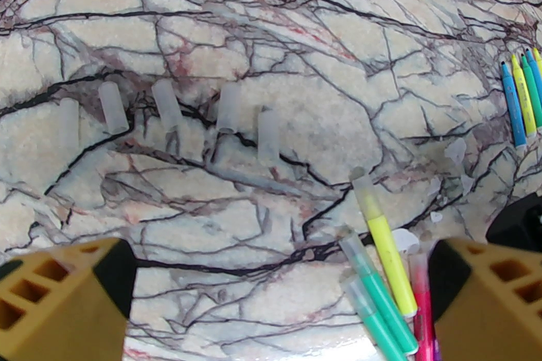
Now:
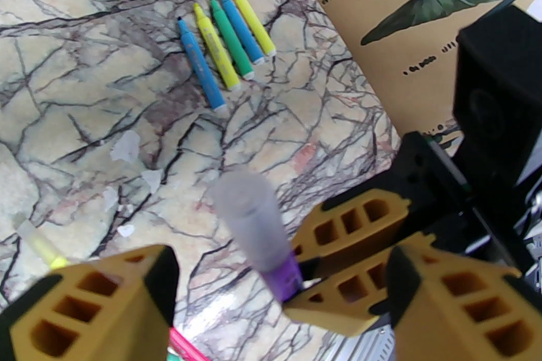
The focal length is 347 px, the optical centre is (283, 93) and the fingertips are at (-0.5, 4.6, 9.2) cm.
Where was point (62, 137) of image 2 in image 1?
[412, 121]
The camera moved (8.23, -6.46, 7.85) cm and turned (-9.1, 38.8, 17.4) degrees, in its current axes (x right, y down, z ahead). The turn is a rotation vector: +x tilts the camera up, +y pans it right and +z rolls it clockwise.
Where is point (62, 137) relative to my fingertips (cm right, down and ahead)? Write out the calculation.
Same point in image 1: (412, 121)
Lens distortion: too large to triangulate
Depth: about 23.6 cm
Right of the camera: about -18.2 cm
Down from the camera: about 3.6 cm
Offset = (right, down, depth) - fingertips = (-18.2, 3.6, 23.6) - (-0.5, 4.6, 9.2) = (-17.7, -1.0, 14.4) cm
Is that point where the fingertips would close? no
